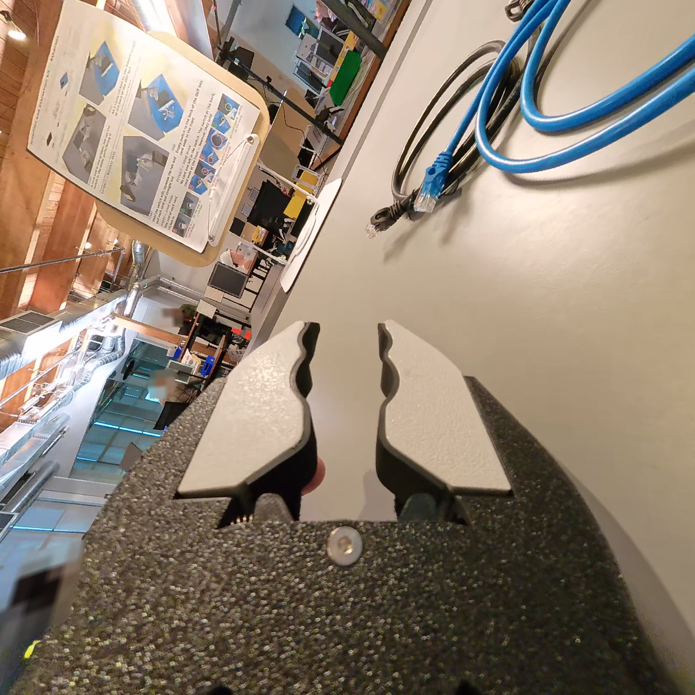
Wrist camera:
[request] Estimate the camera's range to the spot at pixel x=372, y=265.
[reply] 27.0cm
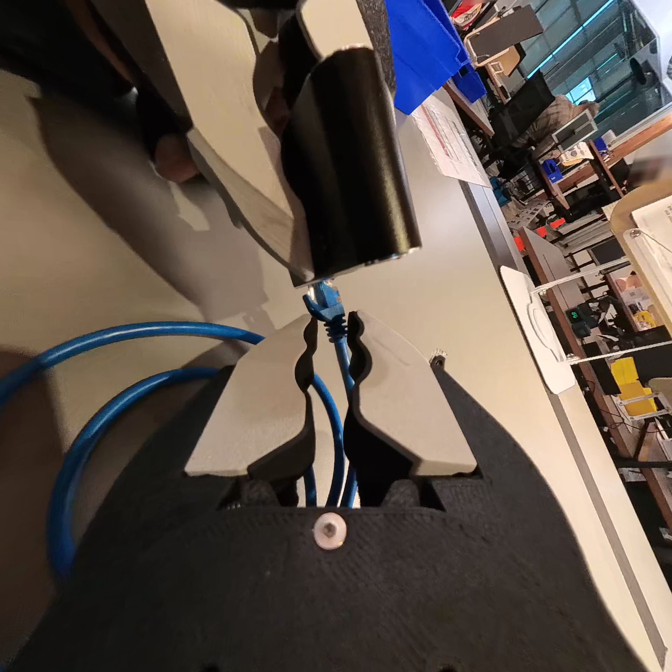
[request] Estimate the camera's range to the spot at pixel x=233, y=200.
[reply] 9.3cm
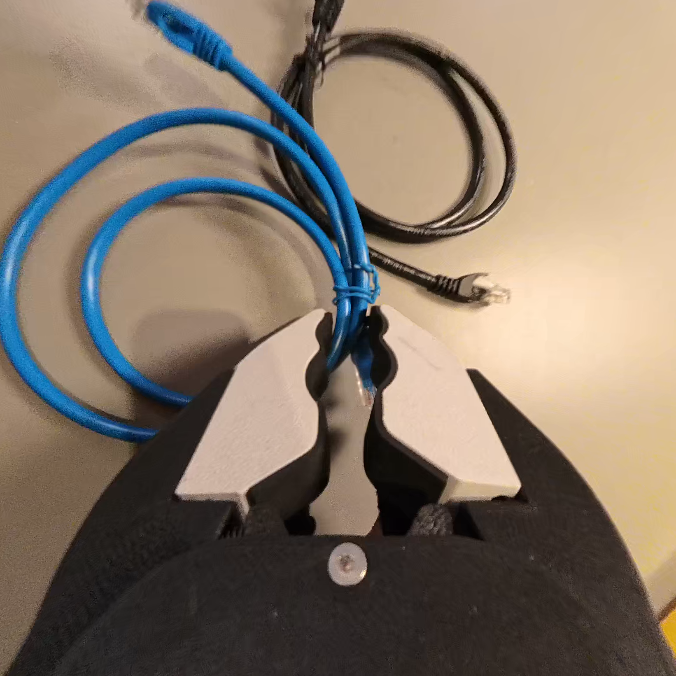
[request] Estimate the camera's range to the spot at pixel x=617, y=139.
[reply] 20.9cm
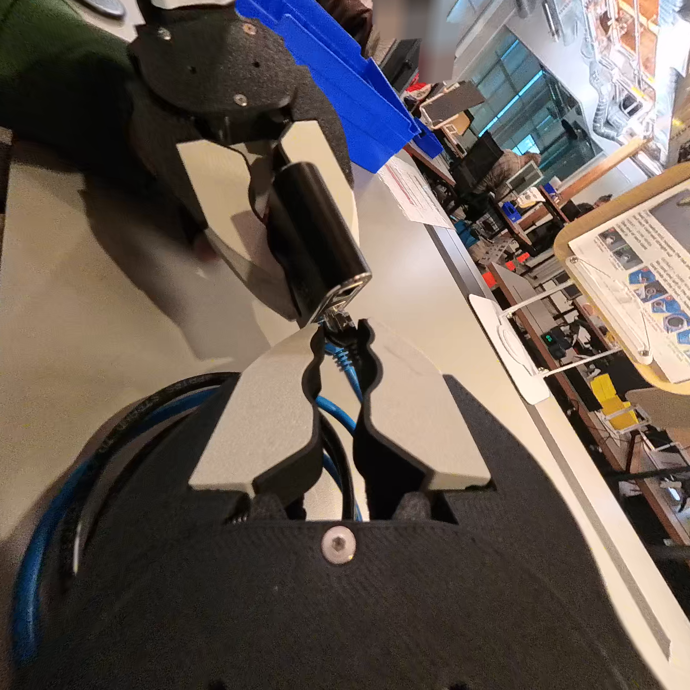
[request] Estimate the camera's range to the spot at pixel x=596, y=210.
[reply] 53.1cm
